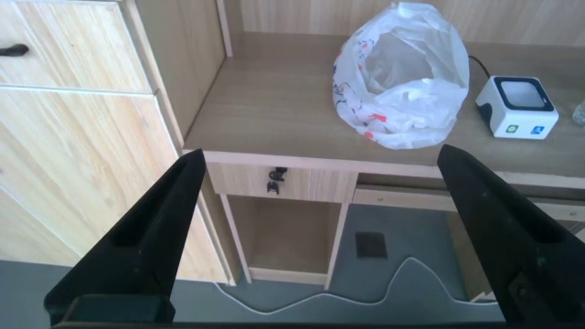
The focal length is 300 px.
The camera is 40 centimeters above the counter.
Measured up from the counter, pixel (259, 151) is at 0 centimeters.
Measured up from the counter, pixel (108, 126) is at 4 centimeters.
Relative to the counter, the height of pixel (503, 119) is 4 centimeters.
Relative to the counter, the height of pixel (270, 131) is 0 centimeters.
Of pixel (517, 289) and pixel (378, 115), pixel (517, 289) is higher.
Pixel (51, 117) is 5 centimeters above the counter.
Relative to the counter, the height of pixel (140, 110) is 8 centimeters.
